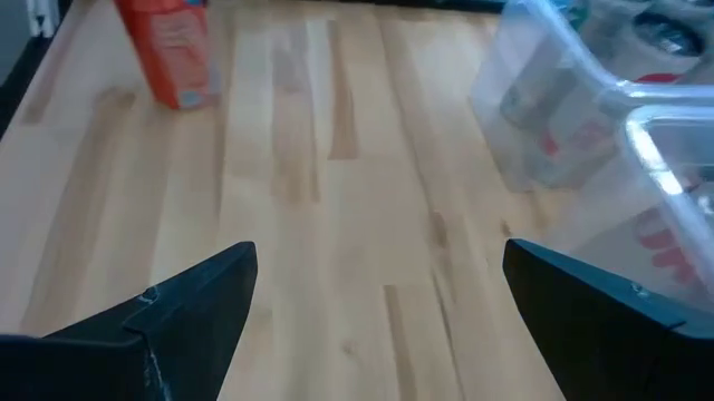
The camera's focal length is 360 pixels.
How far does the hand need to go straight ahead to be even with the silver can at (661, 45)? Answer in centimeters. About 18.7 centimeters.
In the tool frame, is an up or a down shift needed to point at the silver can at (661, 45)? Up.
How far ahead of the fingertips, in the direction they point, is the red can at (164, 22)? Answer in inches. About 8.8 inches.
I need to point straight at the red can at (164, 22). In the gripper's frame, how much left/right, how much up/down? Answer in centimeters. 16.3 centimeters to the left, 8.7 centimeters up.
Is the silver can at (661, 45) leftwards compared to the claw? No.
